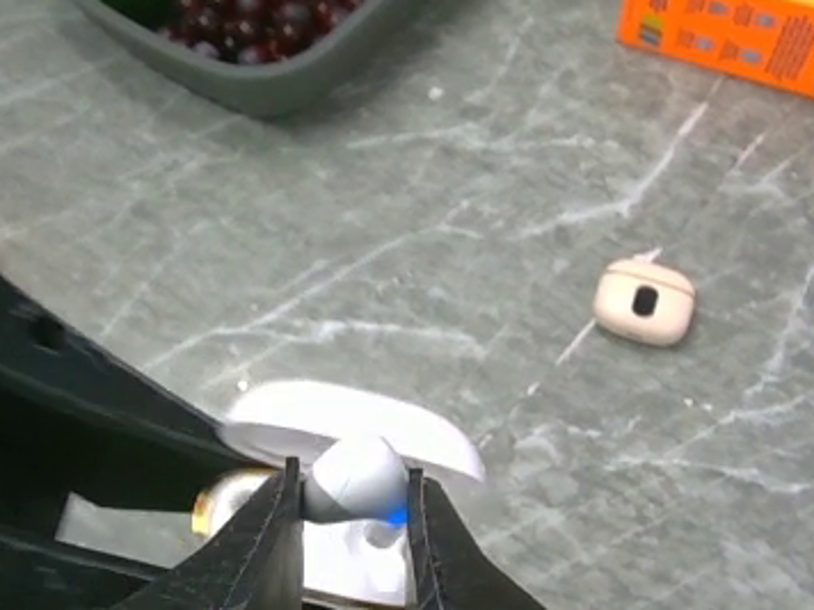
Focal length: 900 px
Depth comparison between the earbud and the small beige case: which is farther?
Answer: the small beige case
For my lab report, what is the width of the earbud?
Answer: 1.6 cm
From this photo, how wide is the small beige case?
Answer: 5.2 cm
